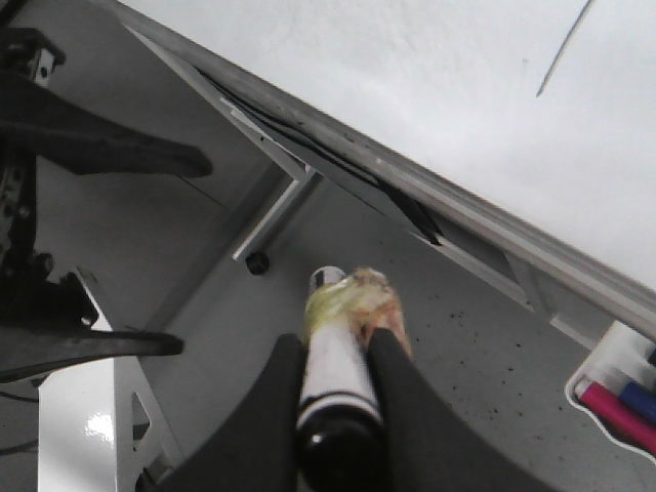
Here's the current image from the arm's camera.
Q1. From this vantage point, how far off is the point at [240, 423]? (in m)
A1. 0.077 m, roughly.

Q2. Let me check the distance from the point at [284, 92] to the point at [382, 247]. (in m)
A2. Just about 0.965 m.

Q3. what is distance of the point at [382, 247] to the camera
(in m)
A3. Approximately 1.282 m.

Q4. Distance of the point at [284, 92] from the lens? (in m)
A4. Somewhere near 0.339 m.

